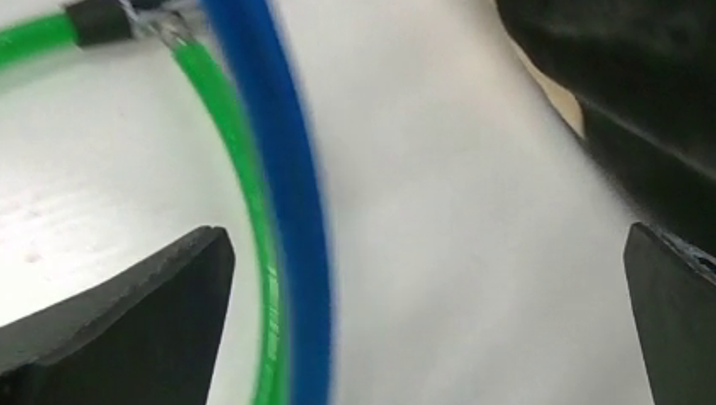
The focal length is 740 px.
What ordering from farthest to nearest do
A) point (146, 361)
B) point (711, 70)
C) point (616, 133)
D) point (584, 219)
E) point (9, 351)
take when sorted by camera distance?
1. point (584, 219)
2. point (616, 133)
3. point (711, 70)
4. point (146, 361)
5. point (9, 351)

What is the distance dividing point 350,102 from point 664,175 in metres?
0.125

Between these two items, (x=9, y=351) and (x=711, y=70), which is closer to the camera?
(x=9, y=351)

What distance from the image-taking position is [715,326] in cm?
10.0

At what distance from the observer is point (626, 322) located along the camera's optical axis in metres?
0.294

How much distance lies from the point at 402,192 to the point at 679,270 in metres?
0.180

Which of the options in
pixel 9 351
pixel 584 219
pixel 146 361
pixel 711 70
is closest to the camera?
pixel 9 351

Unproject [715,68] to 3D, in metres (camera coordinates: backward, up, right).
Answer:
(-0.213, 0.041, 0.110)

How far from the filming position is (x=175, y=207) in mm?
274

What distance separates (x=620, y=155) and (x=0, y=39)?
22.8cm

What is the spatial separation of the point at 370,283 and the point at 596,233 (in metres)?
0.099

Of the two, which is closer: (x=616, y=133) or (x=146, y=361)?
(x=146, y=361)

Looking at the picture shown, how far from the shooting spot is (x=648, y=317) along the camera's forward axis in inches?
5.20

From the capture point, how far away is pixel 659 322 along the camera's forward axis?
12.6 cm

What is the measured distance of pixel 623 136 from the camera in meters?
0.265

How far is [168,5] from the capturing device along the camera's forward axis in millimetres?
276

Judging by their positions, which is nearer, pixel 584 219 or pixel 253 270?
pixel 253 270

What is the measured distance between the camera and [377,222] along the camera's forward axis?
0.286m

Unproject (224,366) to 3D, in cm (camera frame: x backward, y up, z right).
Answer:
(-26.4, -5.7, -4.5)

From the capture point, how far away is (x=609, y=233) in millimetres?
303

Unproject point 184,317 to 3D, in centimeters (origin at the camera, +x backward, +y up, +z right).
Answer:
(-12.6, -1.9, -2.8)

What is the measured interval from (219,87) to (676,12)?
16.2 cm

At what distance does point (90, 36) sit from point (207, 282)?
0.166 m
